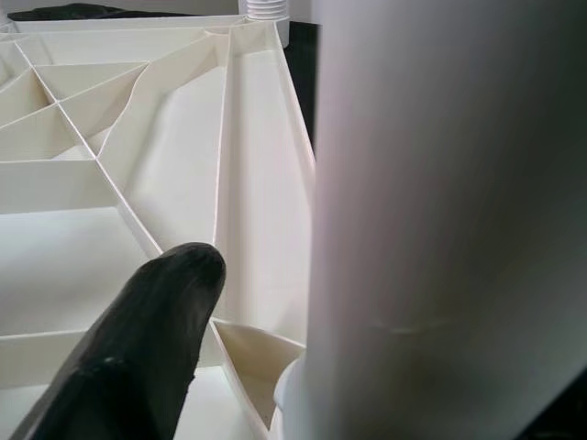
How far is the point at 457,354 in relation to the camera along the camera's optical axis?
6.8cm

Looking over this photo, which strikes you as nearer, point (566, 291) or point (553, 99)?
point (553, 99)

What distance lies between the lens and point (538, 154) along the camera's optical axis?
0.047 meters

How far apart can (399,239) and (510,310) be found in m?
0.024

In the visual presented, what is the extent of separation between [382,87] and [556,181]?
0.112 feet

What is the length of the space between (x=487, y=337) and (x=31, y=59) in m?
0.440

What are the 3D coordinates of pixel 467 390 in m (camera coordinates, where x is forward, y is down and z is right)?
(0.071, 0.033, 0.033)

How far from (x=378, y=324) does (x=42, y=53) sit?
428mm

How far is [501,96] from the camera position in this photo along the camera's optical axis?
0.046 m

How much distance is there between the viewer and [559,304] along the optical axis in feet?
0.225

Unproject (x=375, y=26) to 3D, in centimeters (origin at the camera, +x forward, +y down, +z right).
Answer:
(7.8, -4.0, 1.7)

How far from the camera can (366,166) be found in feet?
0.266

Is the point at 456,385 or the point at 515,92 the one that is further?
the point at 456,385

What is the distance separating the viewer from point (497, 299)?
60 millimetres

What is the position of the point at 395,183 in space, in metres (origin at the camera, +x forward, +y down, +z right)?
(0.066, -0.006, 0.018)

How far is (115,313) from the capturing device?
0.066m

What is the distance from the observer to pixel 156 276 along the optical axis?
0.076m

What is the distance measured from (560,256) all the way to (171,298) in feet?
0.226

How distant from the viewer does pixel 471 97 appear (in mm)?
48
